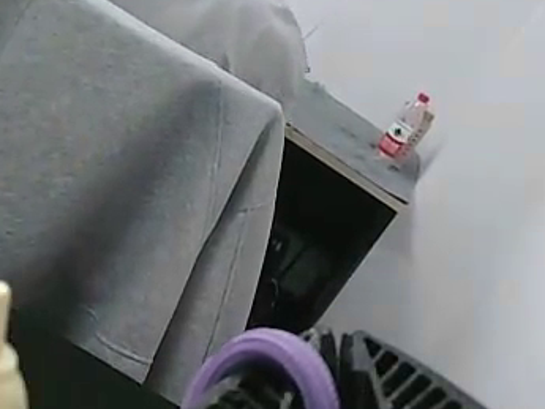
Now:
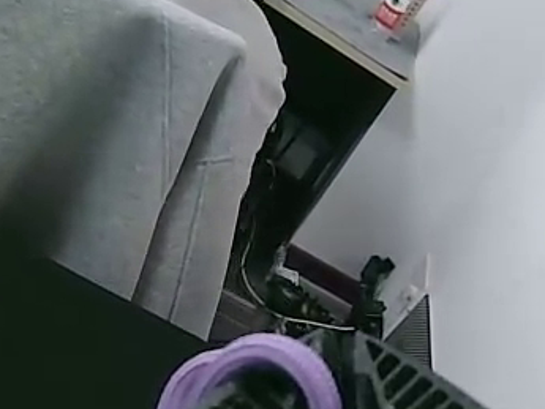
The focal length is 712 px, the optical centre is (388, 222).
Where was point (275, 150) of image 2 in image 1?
[278, 270]
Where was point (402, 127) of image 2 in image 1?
[402, 248]
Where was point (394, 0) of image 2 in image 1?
[396, 132]
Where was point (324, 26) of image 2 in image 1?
[331, 152]
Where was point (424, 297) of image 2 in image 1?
out of view
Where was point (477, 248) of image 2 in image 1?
[474, 366]
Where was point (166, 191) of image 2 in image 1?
[182, 290]
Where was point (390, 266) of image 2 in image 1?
hidden
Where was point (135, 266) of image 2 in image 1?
[147, 361]
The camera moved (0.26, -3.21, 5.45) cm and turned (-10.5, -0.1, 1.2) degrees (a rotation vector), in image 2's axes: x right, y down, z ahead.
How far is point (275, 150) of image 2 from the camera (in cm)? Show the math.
In image 1: (278, 270)
Lens distortion: small
Without the rotation = (278, 270) rotated by (10.5, 0.1, -1.2) degrees = (278, 141)
Parallax in y = 141 − 150 = -9 px, too small to triangulate
Estimated depth ≈ 187.5 cm
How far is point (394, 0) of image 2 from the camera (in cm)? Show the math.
In image 1: (396, 132)
Lens distortion: small
Without the rotation = (396, 132) rotated by (10.5, 0.1, -1.2) degrees = (394, -5)
Parallax in y = -5 − 0 = -5 px, too small to triangulate
Estimated depth ≈ 187.5 cm
